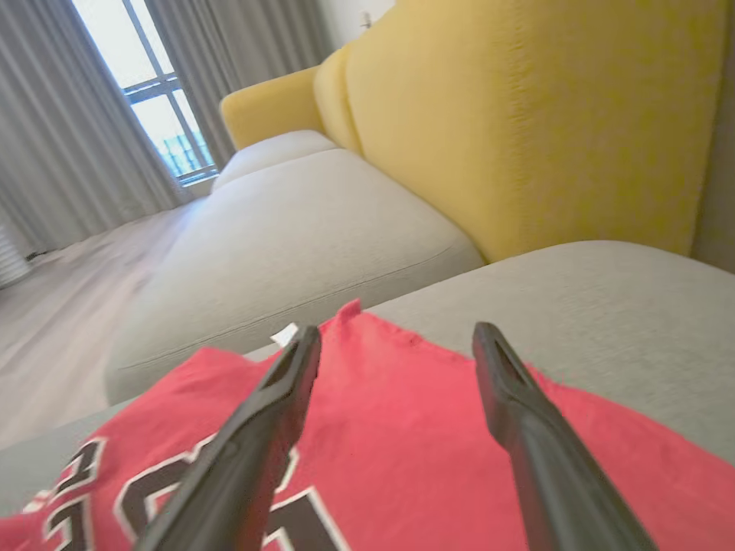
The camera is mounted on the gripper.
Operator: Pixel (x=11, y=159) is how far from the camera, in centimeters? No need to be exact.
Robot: 303
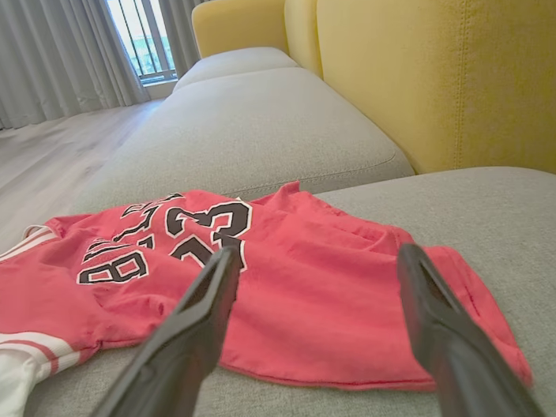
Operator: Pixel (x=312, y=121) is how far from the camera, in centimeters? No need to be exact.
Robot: 74
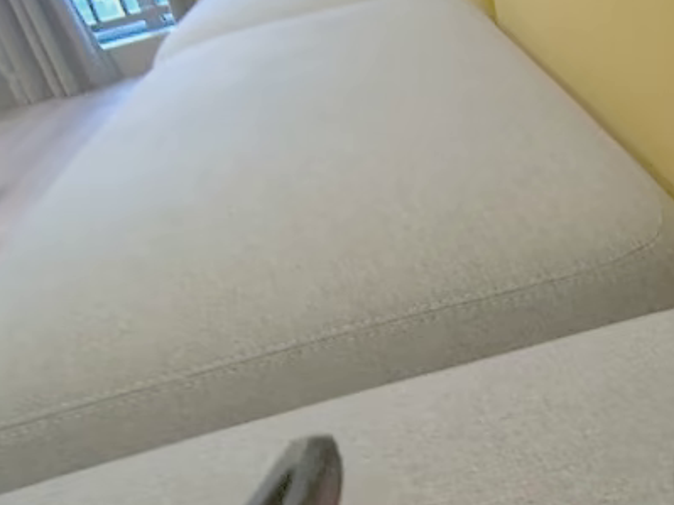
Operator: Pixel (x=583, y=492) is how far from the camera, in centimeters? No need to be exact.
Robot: 25
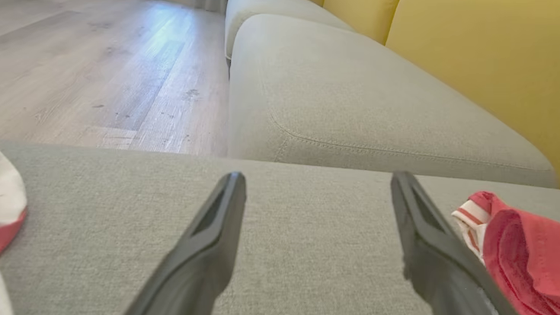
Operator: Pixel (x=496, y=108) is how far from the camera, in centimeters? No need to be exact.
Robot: 84
